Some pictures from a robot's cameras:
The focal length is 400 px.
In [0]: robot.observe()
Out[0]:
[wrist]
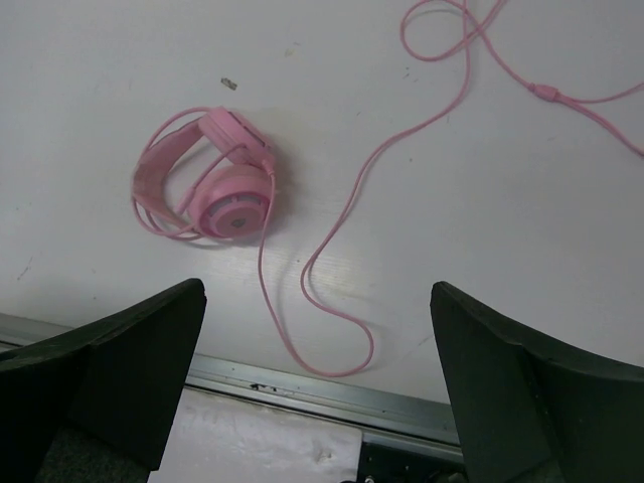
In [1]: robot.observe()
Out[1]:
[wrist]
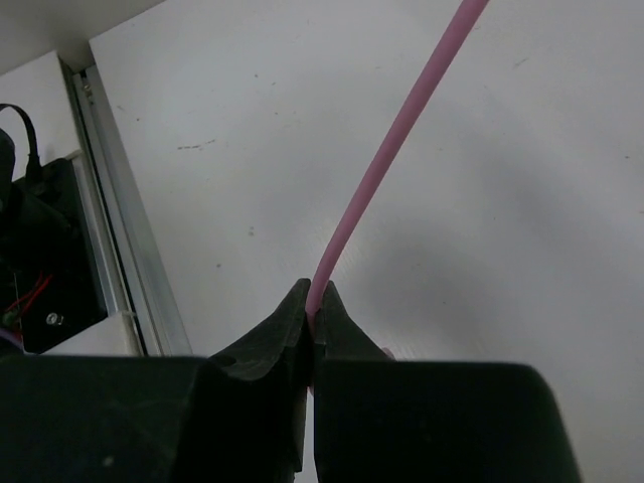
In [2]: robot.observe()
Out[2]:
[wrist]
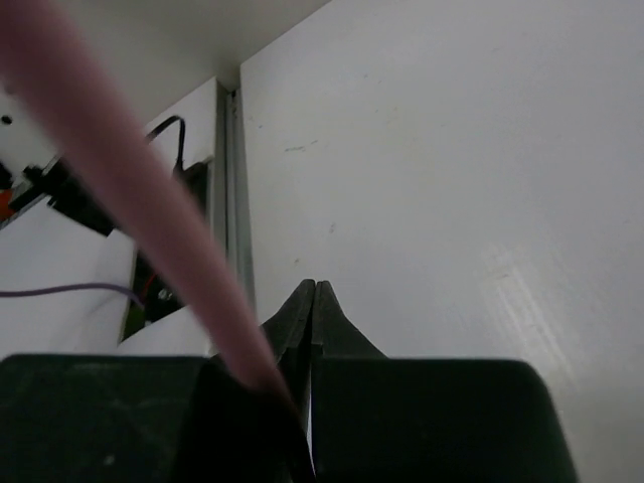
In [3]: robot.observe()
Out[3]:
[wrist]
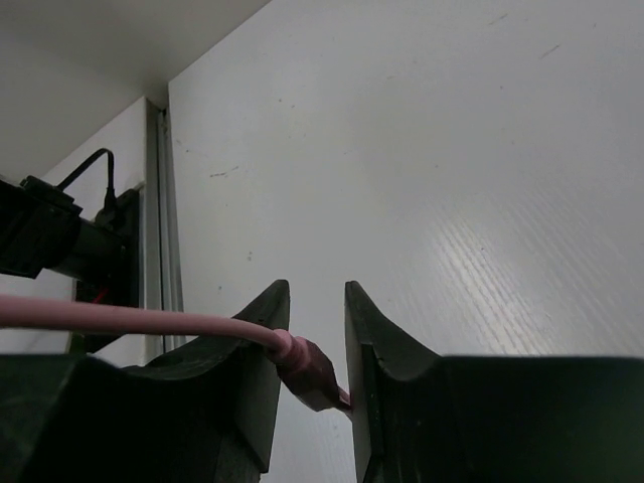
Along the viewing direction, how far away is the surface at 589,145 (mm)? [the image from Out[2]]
257 millimeters
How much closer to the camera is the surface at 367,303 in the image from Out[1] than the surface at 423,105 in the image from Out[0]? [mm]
211 millimeters
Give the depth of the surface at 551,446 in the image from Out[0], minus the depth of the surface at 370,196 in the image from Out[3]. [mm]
-255 millimeters
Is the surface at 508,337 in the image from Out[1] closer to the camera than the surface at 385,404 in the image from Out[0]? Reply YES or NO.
YES
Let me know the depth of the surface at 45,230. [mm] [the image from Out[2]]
660 millimeters
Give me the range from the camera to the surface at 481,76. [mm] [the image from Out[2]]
336 millimeters
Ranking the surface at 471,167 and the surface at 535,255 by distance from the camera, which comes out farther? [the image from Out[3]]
the surface at 471,167
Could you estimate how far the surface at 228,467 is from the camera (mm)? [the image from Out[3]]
73 millimeters
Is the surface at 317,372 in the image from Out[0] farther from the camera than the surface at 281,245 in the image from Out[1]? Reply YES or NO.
YES
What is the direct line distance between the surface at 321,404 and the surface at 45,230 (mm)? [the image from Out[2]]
794 millimeters
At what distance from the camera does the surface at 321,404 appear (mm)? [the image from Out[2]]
31 millimeters
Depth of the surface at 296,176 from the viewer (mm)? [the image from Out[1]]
361 millimeters
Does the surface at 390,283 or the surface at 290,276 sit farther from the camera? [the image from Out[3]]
the surface at 290,276
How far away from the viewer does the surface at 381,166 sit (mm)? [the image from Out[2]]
343 millimeters
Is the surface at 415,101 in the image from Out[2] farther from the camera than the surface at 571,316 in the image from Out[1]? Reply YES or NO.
YES
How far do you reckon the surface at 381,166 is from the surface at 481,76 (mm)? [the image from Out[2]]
114 millimeters
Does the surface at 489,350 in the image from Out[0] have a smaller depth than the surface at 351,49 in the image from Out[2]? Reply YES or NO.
YES
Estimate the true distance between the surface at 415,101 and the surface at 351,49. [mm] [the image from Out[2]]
152 millimeters
